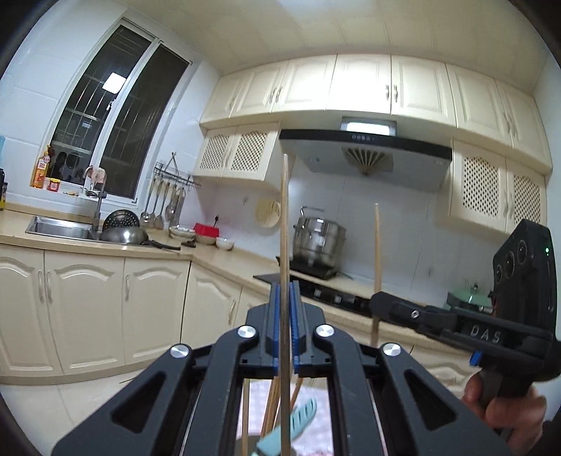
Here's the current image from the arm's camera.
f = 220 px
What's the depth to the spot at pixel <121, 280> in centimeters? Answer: 80.6 centimeters.
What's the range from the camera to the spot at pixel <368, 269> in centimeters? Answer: 129.2 centimeters.
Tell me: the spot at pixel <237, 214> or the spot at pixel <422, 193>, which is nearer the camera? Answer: The spot at pixel <422, 193>.
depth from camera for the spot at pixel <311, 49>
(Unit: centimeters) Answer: 112.3 centimeters.
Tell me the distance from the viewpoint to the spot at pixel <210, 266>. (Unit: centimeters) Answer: 111.8 centimeters.
